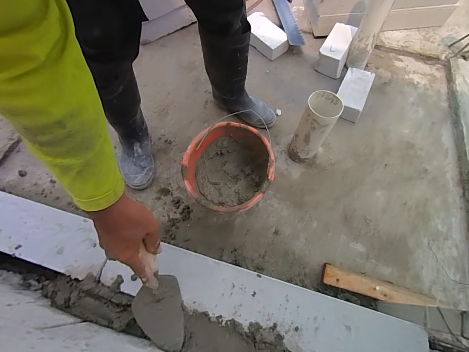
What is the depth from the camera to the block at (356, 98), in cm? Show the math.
Edge pixels: (361, 69), (343, 119)
True span across the line of sight ~ 19.6 cm
Span in the image = sqrt((361 - 343)**2 + (119 - 69)**2) = 53 px
Focal length ~ 270 px
Depth = focal length * true span / span in the image = 270 * 19.6 / 53 = 99.8 cm
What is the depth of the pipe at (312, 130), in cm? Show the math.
Edge pixels: (332, 92), (297, 161)
True span across the line of sight ~ 23.0 cm
Span in the image = sqrt((332 - 297)**2 + (161 - 92)**2) = 77 px
Depth = focal length * true span / span in the image = 270 * 23.0 / 77 = 80.6 cm
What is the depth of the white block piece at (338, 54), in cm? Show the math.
Edge pixels: (343, 24), (325, 75)
True span across the line of sight ~ 22.1 cm
Span in the image = sqrt((343 - 325)**2 + (75 - 24)**2) = 54 px
Depth = focal length * true span / span in the image = 270 * 22.1 / 54 = 110.5 cm
